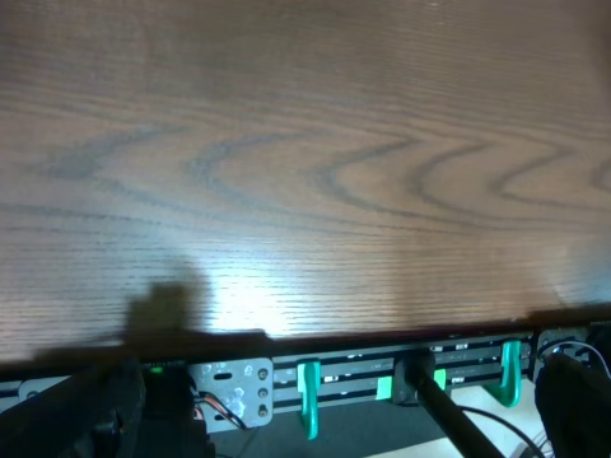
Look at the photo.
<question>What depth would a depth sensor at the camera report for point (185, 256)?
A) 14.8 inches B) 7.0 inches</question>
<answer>A</answer>
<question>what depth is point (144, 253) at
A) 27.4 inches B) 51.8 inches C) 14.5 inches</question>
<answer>C</answer>
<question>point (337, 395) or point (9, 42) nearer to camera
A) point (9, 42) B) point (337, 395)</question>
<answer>A</answer>
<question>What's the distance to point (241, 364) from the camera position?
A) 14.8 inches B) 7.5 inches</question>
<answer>A</answer>
